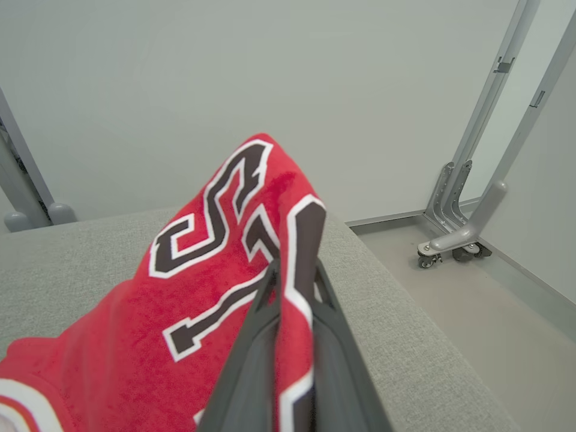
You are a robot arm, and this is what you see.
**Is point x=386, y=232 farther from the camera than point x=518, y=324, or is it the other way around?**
point x=386, y=232

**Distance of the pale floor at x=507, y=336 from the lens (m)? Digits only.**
0.621

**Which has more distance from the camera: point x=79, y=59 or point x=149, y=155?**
point x=149, y=155

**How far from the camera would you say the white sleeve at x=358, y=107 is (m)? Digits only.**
White sleeve not visible

